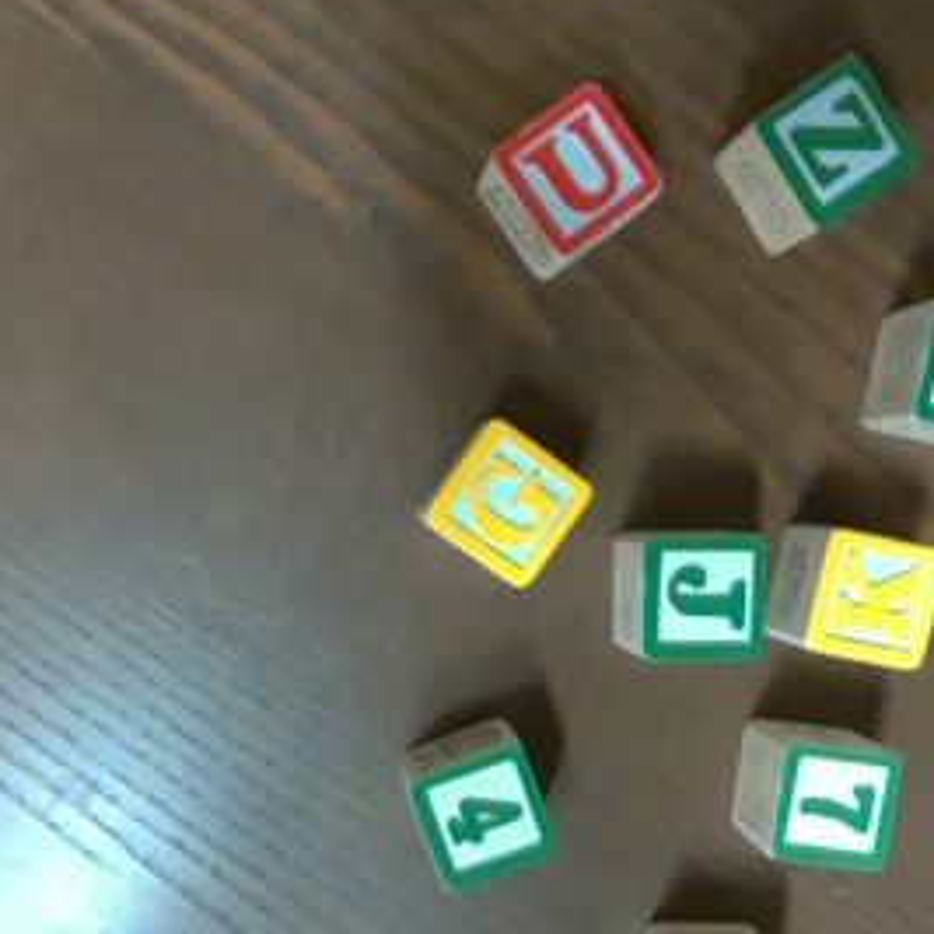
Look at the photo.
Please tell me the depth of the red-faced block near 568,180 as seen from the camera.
26.0 cm
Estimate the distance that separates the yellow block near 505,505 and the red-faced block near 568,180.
7.6 cm
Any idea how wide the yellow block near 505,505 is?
3.1 cm
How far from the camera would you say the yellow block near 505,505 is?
26.8 cm
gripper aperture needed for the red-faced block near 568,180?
3.5 cm
